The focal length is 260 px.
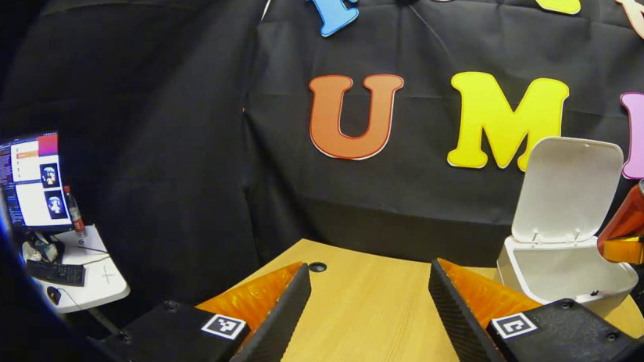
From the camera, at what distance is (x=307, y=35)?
76.3 cm

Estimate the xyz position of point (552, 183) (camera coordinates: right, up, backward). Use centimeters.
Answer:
(32.3, -1.4, -24.0)

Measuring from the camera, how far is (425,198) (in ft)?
2.15

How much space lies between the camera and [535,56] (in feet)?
1.33

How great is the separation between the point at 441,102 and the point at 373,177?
318mm

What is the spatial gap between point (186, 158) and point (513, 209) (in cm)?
97.3

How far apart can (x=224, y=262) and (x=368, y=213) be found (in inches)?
21.76

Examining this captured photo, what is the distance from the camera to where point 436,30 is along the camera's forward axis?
1.820 ft

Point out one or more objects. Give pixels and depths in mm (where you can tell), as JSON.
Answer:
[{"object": "screen", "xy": [30, 181]}, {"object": "can", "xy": [631, 213]}, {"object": "wooden desktop", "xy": [362, 345], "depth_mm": 376}, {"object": "side table", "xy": [104, 284]}, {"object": "white desktop bin", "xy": [564, 270], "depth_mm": 251}]

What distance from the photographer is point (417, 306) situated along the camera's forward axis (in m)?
0.47

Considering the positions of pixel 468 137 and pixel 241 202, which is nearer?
pixel 468 137

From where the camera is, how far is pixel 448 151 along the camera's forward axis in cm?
60.1

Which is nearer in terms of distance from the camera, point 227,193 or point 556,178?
point 556,178

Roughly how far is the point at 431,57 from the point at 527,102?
1.036 ft

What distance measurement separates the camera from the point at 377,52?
0.66m

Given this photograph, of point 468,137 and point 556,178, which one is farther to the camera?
point 468,137

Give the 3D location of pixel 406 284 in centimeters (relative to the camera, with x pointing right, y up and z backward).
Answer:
(19.7, -30.6, -55.3)

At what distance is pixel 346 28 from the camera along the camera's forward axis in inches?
27.24
